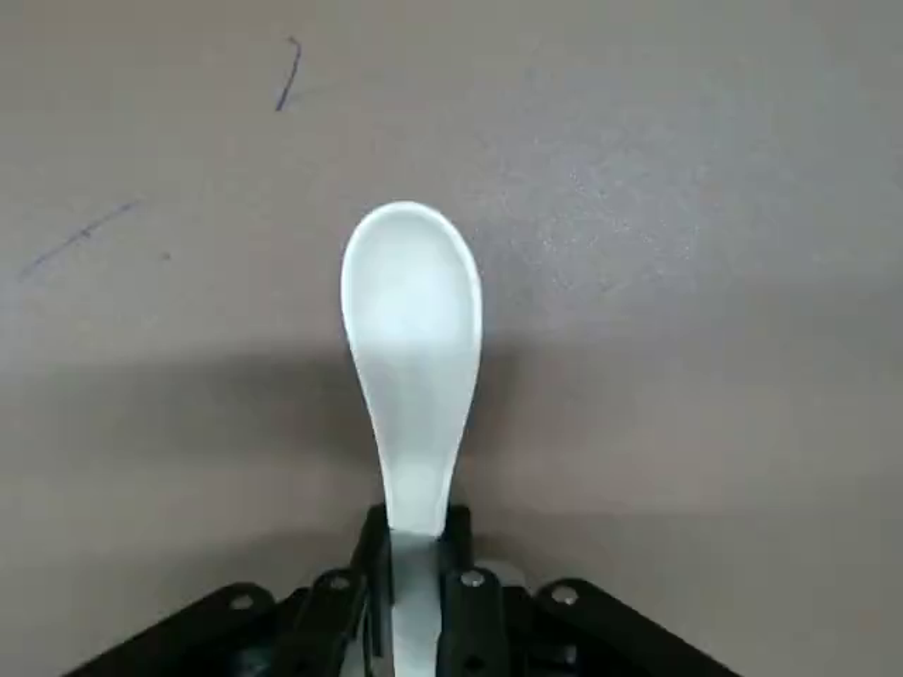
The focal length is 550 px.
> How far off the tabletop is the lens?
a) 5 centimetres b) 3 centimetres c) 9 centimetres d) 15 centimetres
d) 15 centimetres
